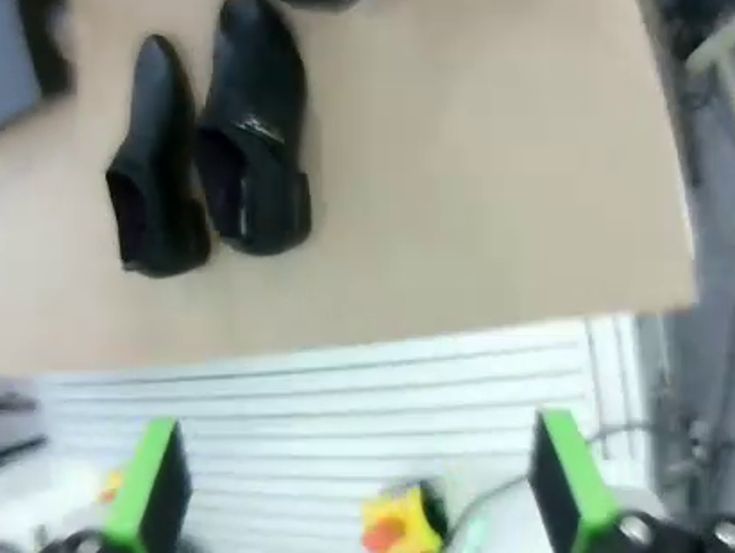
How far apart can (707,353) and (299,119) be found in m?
1.03

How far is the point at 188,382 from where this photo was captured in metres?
0.94

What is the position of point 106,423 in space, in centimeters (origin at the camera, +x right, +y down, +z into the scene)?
(-45.3, 26.0, 105.6)

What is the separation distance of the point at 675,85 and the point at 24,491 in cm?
157.1

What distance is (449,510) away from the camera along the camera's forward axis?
0.76m

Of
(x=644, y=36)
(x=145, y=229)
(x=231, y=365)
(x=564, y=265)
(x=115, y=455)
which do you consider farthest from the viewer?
(x=115, y=455)

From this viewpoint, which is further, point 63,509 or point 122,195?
point 63,509

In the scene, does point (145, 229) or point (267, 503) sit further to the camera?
point (267, 503)

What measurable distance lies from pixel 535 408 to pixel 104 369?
1.814ft

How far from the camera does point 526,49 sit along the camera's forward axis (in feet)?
1.70

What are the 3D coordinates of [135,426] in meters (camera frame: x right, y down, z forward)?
(-0.384, 0.253, 1.018)

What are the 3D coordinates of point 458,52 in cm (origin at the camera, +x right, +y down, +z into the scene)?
(8.1, -19.5, 54.4)

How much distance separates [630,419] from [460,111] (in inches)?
14.61

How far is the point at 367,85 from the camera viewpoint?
1.932ft

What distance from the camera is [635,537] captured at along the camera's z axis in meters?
0.09

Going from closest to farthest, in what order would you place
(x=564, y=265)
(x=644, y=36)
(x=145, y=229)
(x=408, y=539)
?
1. (x=644, y=36)
2. (x=564, y=265)
3. (x=145, y=229)
4. (x=408, y=539)

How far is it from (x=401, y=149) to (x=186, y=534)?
763 millimetres

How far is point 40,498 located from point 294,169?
0.77 metres

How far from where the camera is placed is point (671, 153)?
47.7cm

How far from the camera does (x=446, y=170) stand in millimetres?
567

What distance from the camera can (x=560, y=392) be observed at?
683mm

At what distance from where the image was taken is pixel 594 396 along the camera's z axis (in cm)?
66.4

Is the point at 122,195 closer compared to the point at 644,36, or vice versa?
the point at 644,36
